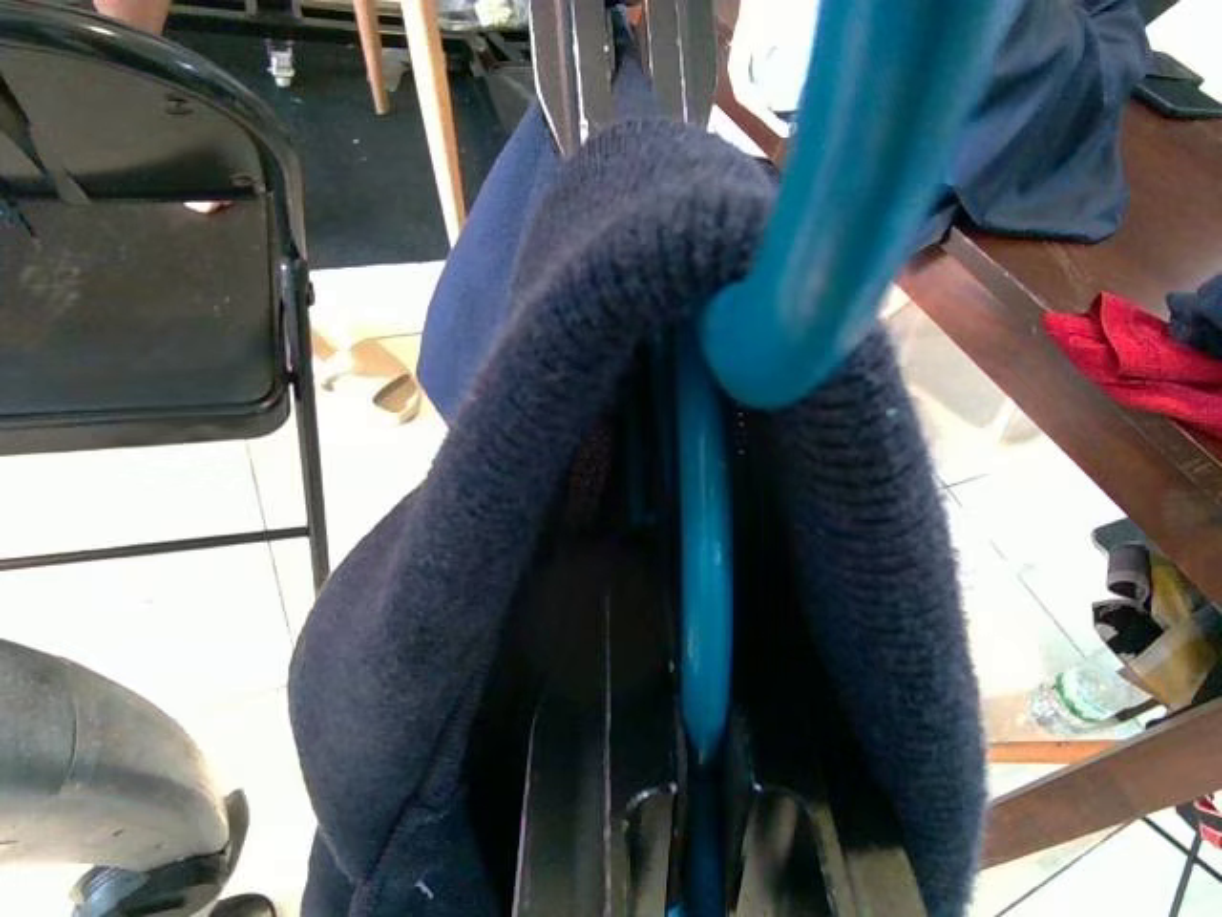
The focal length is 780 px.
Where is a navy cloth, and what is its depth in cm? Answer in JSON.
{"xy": [1194, 310], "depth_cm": 46.2}
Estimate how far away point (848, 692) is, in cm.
6.3
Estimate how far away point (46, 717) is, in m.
0.386
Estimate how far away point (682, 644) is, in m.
0.065
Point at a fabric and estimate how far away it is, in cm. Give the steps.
Position in the image: (1121, 348)
Opposite edges: (1117, 398), (1166, 327)
Apparent size = √((1166 - 1117)² + (398 - 327)²) = 86 px
Physical size ≈ 5.2 cm
Depth = focal length · physical size / apparent size = 780 · 5.2 / 86 = 47.2 cm
